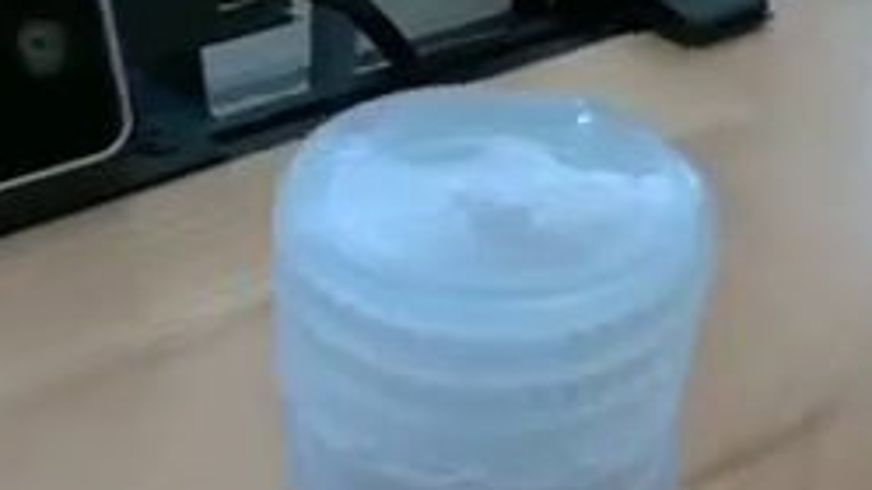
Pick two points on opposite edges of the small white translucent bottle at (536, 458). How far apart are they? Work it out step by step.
Real size ≈ 3.1 cm
Opposite edges: (288, 458), (677, 458)
Apparent size = 677 − 288 = 389 px
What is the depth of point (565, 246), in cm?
7.9
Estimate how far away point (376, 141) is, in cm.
9.1
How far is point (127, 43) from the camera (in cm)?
19.9
